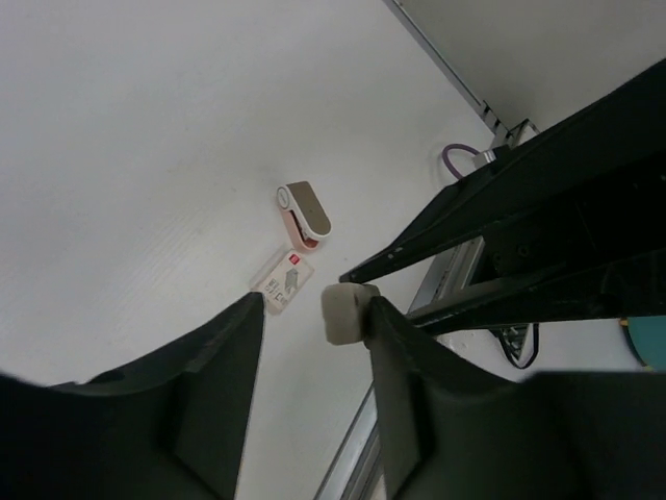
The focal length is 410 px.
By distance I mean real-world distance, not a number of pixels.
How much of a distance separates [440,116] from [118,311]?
484 millimetres

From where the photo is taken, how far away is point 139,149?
1.102 feet

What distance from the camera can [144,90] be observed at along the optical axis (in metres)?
0.352

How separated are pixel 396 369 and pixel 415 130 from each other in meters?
0.497

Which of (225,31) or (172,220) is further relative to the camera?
(225,31)

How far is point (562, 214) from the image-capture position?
154 millimetres

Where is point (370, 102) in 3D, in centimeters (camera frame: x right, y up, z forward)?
(5.2, 19.1, 50.4)

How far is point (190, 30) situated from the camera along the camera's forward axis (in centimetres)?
39.3

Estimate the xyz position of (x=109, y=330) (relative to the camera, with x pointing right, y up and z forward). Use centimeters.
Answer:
(-15.7, -5.3, 28.9)

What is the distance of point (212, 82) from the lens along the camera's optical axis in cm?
39.1

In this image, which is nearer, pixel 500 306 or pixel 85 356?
pixel 500 306

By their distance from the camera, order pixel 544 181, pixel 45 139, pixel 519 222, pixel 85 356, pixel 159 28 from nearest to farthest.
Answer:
pixel 544 181, pixel 519 222, pixel 85 356, pixel 45 139, pixel 159 28

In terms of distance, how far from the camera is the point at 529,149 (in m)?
0.136

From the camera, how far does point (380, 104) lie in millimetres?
513

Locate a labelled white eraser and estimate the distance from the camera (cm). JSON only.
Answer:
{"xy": [282, 281], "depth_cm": 35.6}

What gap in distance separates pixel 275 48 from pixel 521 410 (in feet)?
1.574

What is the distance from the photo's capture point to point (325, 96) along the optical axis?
0.465 m

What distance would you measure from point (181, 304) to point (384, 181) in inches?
10.71
